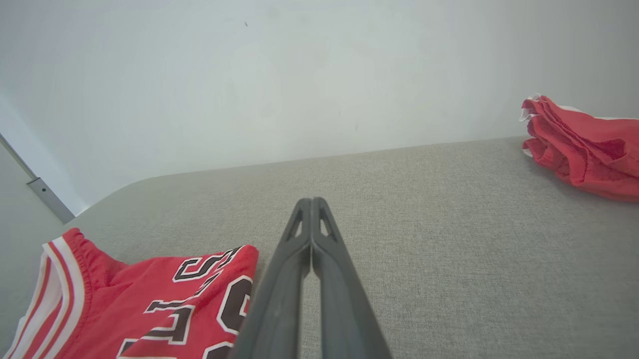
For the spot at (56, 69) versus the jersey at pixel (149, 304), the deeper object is the spot at (56, 69).
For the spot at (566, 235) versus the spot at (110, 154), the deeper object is the spot at (110, 154).
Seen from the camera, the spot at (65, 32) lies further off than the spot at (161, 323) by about 0.41 m.
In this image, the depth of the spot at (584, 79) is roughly 0.40 m.
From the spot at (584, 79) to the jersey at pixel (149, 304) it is 0.72 m.
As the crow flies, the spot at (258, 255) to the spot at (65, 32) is 0.84 m.
